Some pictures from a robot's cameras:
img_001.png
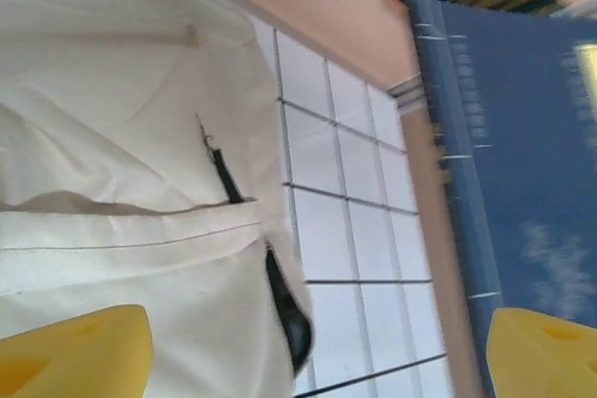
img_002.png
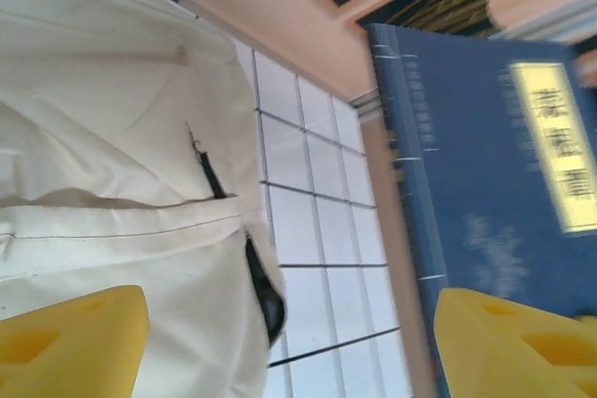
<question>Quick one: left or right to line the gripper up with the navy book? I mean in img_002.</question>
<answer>Right.</answer>
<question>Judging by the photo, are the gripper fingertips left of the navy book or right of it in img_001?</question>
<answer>Left.</answer>
